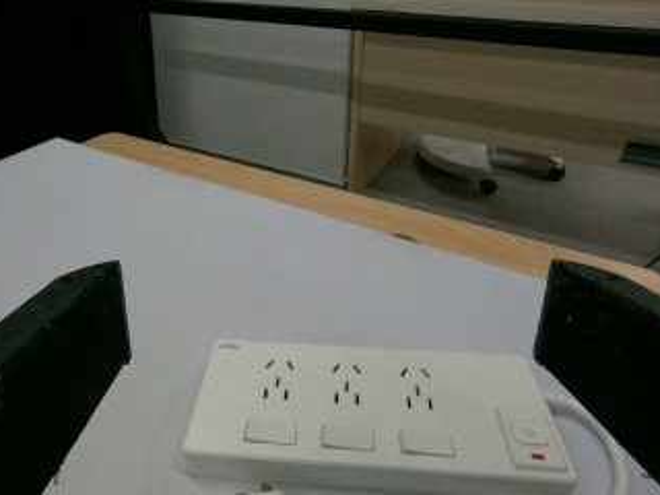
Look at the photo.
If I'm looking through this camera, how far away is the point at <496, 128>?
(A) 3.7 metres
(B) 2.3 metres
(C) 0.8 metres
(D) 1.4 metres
D
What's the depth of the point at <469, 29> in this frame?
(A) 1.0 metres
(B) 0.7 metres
A
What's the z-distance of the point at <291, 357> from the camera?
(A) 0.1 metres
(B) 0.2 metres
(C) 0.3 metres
C
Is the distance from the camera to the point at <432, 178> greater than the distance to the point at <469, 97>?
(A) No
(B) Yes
B
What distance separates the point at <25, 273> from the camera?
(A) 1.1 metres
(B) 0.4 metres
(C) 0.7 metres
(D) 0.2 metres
B
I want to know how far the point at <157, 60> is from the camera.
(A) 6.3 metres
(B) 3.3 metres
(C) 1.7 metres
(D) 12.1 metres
C
